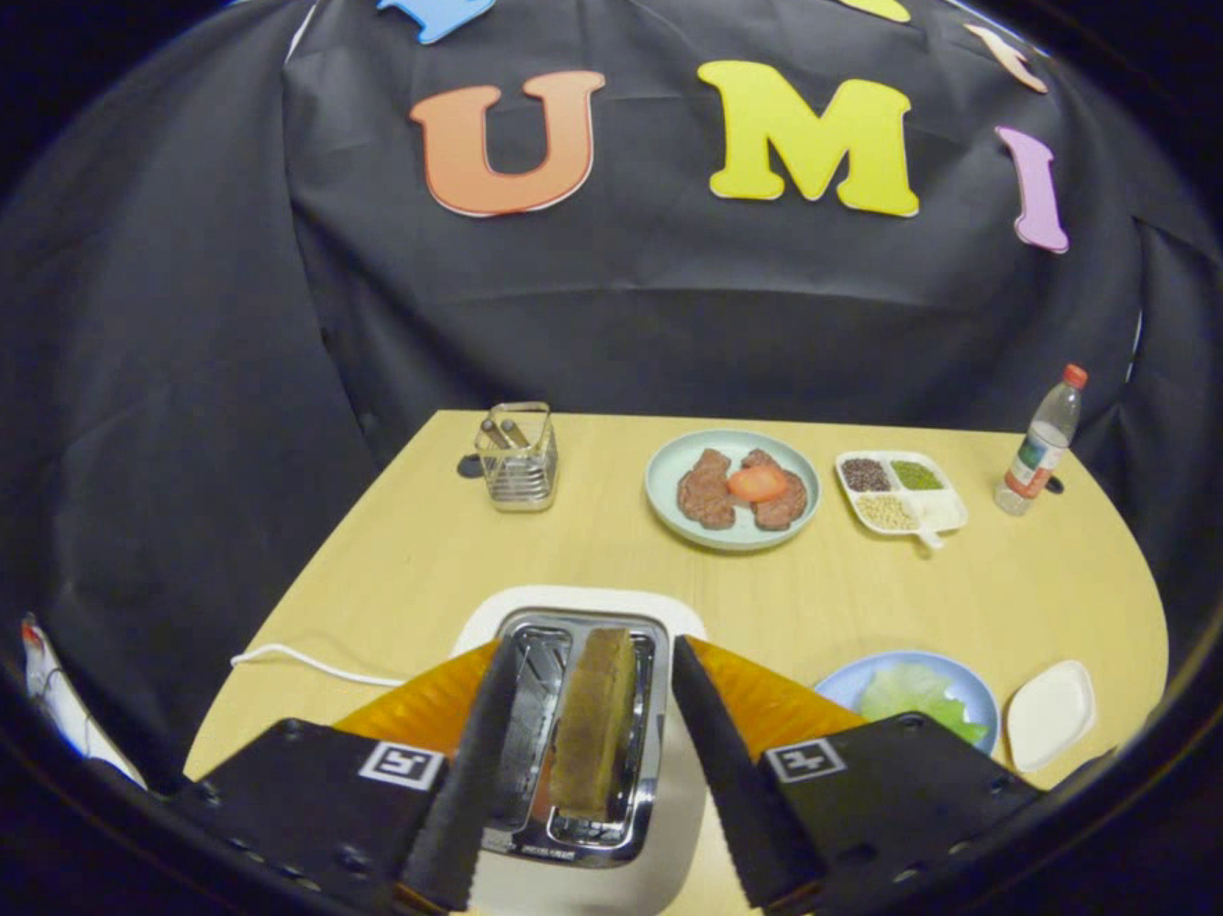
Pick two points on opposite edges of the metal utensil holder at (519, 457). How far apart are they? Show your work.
Physical size ≈ 8.2 cm
Edge pixels: (480, 460), (557, 455)
Size in the image = sqrt((557 - 480)^2 + (460 - 455)^2) = 77 px
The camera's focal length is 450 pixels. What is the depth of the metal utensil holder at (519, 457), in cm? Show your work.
Depth = focal length * physical size / size in the image = 450 * 8.2 / 77 = 47.9 cm
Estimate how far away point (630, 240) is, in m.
0.623
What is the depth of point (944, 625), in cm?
29.8
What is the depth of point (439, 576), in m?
0.407
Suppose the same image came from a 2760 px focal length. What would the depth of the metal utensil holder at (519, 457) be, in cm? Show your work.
Depth = focal length * physical size / size in the image = 2760 * 8.2 / 77 = 293.9 cm
